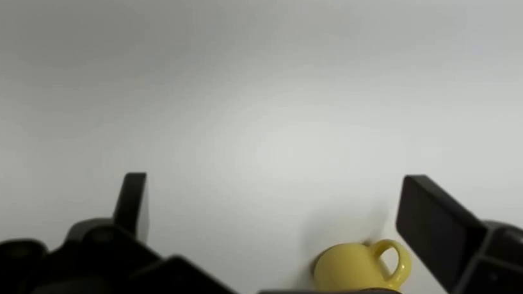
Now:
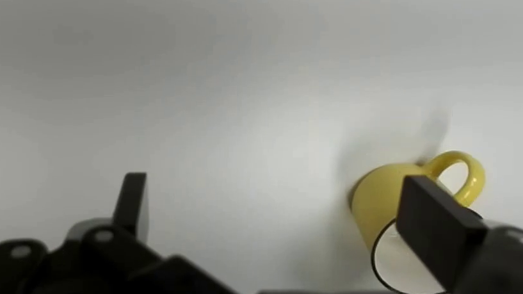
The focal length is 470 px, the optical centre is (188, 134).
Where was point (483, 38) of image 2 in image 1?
[412, 153]
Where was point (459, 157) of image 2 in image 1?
[393, 245]
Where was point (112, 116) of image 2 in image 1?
hidden
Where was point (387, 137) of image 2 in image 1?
[341, 223]
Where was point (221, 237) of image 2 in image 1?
out of view
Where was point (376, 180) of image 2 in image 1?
[332, 257]
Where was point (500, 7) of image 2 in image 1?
[425, 132]
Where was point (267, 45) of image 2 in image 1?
[245, 157]
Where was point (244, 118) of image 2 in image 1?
[228, 208]
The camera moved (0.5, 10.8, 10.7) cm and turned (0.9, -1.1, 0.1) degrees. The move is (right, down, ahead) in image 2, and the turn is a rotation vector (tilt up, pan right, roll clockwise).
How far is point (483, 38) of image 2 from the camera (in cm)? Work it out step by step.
Match in image 1: (412, 153)
Lens distortion: small
With the camera's turn undone = (412, 153) rotated by (-0.9, 1.1, -0.1) degrees = (423, 160)
Parallax in y = 160 - 38 = 122 px
Pixels from centre = 160 - 134 = 26 px
Depth = (focal length * move down - pixels from centre * move ahead) / parallax = (470 * 10.8 - 26 * 10.7) / 122 = (5076 - 278.2) / 122 = 4797.8 / 122 = 39.3 cm
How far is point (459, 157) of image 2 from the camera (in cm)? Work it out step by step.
Match in image 1: (393, 245)
Lens distortion: small
With the camera's turn undone = (393, 245) rotated by (-0.9, 1.1, -0.1) degrees = (405, 253)
Parallax in y = 253 - 157 = 96 px
Pixels from centre = 253 - 134 = 119 px
Depth = (focal length * move down - pixels from centre * move ahead) / parallax = (470 * 10.8 - 119 * 10.7) / 96 = (5076 - 1273.3) / 96 = 3802.7 / 96 = 39.6 cm
